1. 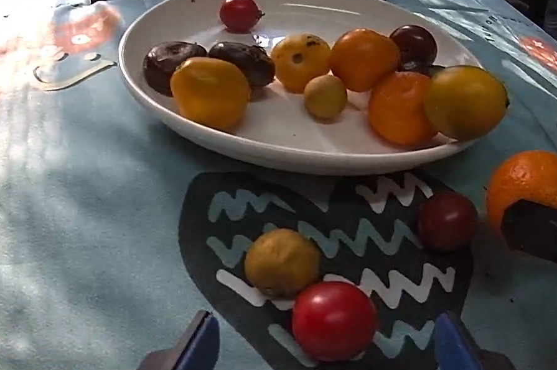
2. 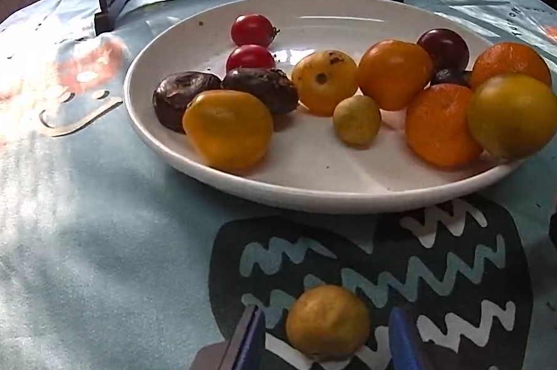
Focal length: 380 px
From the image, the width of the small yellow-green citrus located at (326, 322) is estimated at 1.1 inches.
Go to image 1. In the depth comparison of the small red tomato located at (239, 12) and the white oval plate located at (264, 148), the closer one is the white oval plate.
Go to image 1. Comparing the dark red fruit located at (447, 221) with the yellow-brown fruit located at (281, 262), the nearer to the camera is the yellow-brown fruit.
